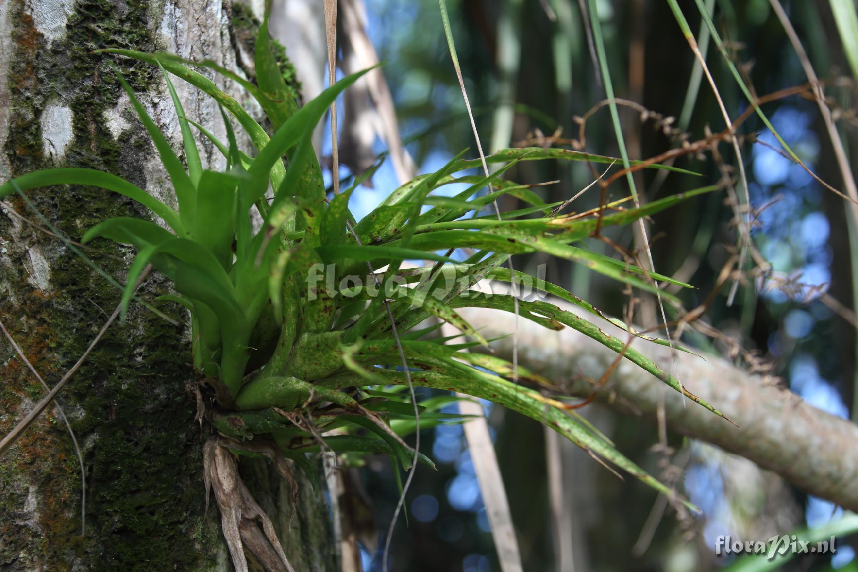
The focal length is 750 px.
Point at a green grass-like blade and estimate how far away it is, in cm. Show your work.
Position in the image: (211, 93)
Edge pixels: (111, 48), (285, 168)
Size in pixels = √((285 − 111)² + (168 − 48)²) = 211 px
Physical size ≈ 10.5 cm
Distance = focal length × physical size ÷ size in pixels = 750 × 10.5 ÷ 211 = 37.3 cm
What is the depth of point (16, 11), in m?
0.419
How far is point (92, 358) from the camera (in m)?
0.397
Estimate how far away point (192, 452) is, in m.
0.411
